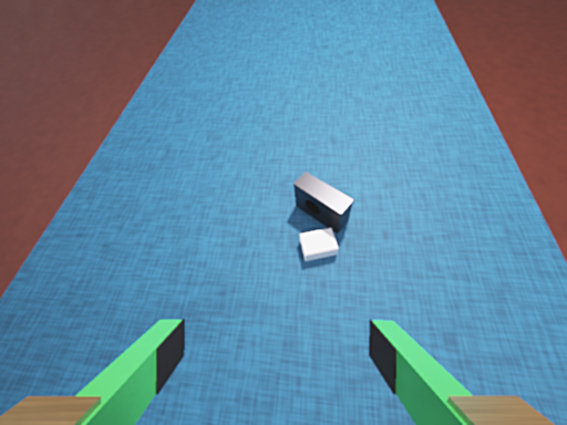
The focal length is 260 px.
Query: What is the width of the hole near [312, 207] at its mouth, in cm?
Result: About 2.3cm
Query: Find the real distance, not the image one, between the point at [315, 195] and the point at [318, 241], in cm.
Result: About 5.1cm
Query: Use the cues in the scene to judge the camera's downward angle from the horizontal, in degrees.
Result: About 57°
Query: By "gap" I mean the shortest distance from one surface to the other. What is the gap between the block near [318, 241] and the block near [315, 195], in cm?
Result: About 0.5cm
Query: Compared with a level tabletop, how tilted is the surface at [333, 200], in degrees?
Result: About 1°
